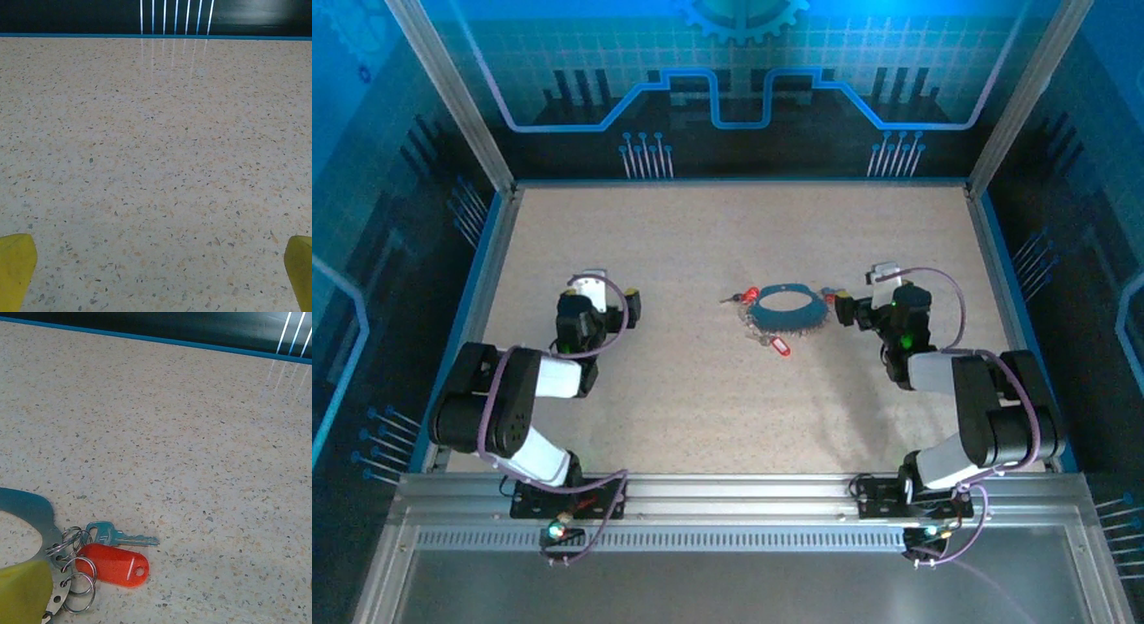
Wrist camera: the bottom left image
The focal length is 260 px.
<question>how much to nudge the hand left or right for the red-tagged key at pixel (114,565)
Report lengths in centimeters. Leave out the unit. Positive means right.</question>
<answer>-4.2</answer>
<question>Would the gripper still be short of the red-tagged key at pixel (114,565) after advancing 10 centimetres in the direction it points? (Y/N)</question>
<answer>N</answer>
